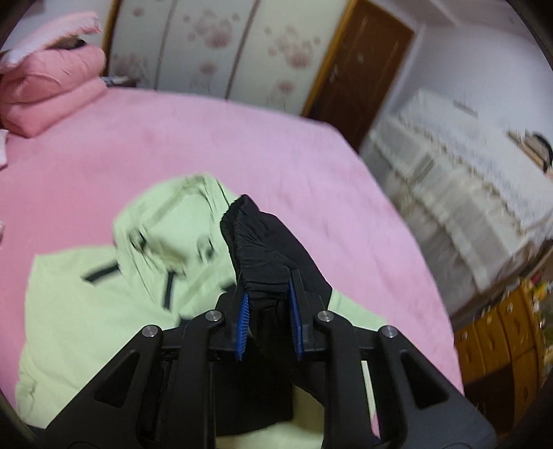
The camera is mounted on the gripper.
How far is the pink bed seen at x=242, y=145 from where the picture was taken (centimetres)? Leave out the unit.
77.5

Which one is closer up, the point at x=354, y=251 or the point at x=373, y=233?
point at x=354, y=251

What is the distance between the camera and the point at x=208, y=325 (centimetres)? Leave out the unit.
7.0

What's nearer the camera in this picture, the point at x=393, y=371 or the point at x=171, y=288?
point at x=393, y=371

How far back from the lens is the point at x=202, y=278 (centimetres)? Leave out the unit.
33.4

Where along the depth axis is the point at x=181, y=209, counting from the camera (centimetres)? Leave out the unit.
42.3

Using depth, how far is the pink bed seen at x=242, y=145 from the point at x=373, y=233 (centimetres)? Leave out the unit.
56.9

